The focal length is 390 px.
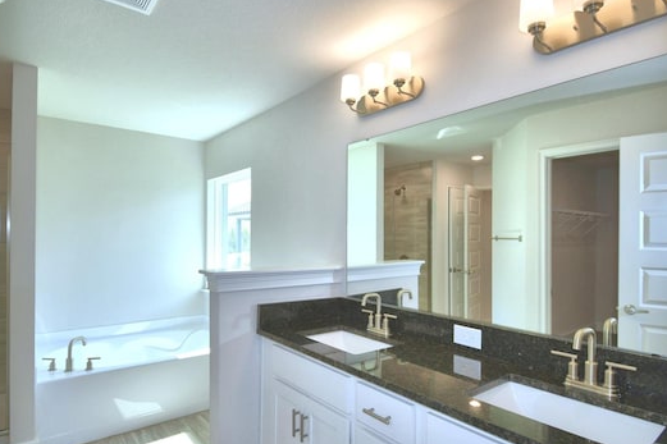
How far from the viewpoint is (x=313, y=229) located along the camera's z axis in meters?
2.70

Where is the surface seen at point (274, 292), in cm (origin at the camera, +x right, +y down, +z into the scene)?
(-34, 40, 220)

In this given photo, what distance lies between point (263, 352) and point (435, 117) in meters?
1.53

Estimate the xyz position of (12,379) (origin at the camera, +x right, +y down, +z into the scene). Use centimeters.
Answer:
(-201, 98, 230)

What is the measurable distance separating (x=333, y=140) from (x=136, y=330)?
2.78 metres

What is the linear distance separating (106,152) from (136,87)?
128cm

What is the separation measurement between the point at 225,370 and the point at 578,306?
64.7 inches

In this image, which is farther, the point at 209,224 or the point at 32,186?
the point at 209,224

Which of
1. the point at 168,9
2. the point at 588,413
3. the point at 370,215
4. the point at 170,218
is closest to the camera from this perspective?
the point at 588,413

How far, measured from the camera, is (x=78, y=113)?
325 cm

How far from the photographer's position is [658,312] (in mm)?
1320

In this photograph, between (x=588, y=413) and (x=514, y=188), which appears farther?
(x=514, y=188)

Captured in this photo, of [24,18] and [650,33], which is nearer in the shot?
[650,33]

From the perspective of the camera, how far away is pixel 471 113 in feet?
5.93

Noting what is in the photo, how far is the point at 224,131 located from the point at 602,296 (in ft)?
11.1

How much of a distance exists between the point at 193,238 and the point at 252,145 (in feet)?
4.83

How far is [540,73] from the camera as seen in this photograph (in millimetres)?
1576

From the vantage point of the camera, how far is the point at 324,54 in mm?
2245

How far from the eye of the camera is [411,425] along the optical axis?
51.8 inches

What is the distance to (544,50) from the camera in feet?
5.04

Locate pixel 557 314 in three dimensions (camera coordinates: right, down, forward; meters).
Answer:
(0.85, 0.36, 1.53)

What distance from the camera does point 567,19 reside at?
4.84 ft

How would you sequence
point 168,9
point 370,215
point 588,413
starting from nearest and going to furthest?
point 588,413 < point 168,9 < point 370,215
